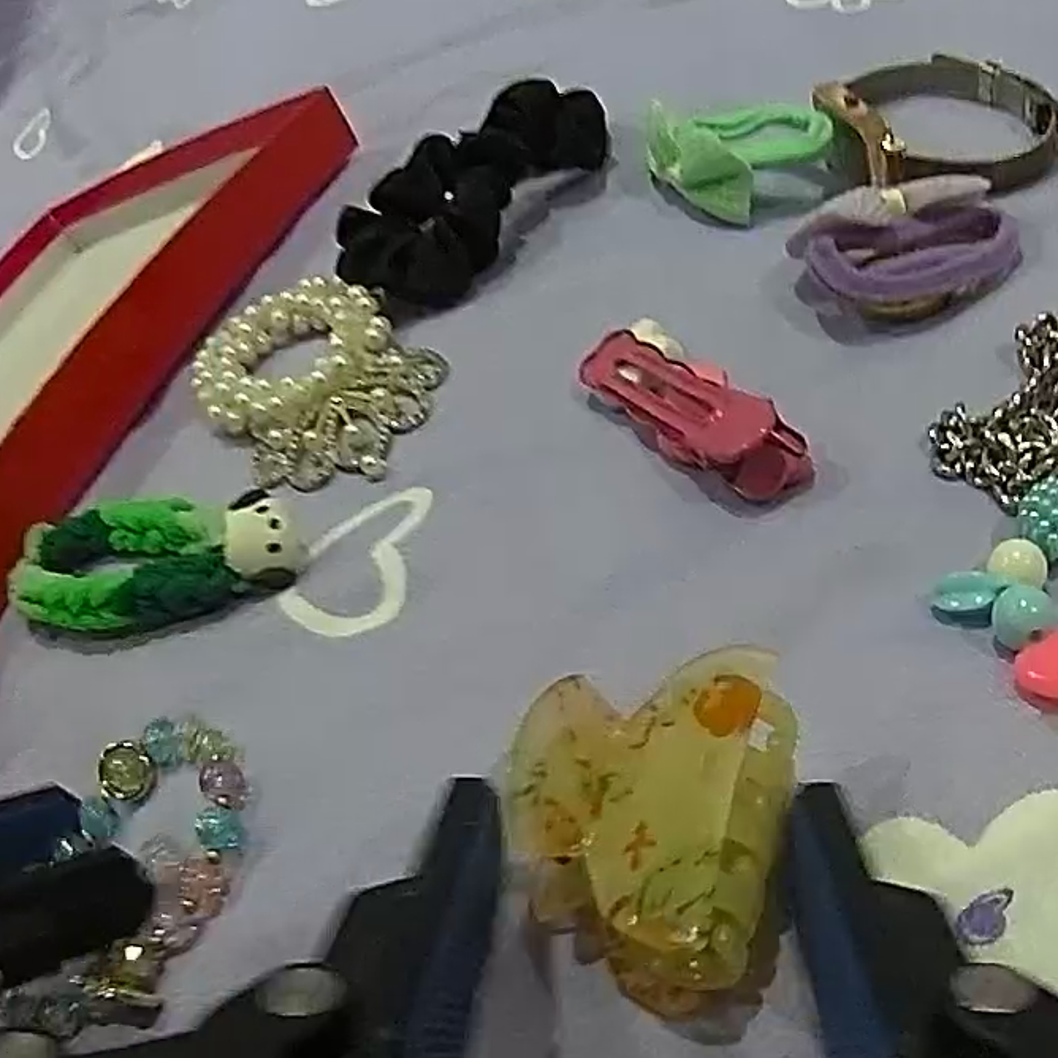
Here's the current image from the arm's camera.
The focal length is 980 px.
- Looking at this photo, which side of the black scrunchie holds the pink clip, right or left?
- Right.
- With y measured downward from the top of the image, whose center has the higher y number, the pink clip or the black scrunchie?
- The pink clip.
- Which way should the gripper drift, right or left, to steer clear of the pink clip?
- Left.
